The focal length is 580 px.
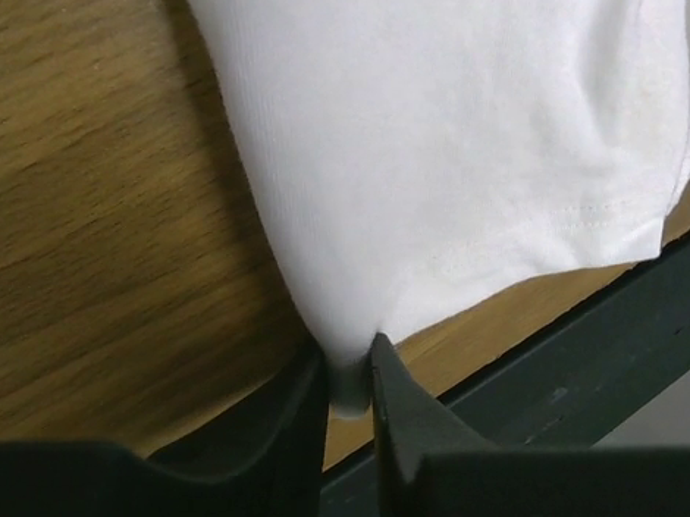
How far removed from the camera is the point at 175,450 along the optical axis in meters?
0.077

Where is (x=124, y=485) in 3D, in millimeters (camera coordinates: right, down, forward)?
(-14, 15, 38)

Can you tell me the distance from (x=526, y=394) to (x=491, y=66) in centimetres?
15.8

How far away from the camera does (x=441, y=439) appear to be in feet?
0.259

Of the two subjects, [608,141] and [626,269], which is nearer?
[608,141]

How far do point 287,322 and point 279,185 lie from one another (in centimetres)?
4.3

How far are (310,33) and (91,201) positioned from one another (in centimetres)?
4.7

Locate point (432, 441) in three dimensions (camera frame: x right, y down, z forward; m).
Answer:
(0.012, 0.025, 0.078)

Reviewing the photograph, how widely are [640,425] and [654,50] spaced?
0.933ft

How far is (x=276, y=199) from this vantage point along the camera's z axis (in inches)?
4.37

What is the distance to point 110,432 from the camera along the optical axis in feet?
0.426

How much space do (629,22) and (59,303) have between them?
0.133 metres

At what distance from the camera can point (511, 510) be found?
3.0 cm

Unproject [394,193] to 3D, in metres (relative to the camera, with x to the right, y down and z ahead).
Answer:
(0.011, -0.014, 0.126)

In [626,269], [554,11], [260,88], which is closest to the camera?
[260,88]

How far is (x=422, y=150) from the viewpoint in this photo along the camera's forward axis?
0.406 feet

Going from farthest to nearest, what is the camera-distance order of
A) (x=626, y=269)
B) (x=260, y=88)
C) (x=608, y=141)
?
(x=626, y=269) > (x=608, y=141) > (x=260, y=88)

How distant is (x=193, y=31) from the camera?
9.4 cm

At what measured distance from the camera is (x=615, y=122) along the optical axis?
139 mm

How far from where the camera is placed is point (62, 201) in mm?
98

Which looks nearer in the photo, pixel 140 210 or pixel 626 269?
pixel 140 210

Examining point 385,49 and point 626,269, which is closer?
point 385,49

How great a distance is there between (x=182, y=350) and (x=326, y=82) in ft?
0.215
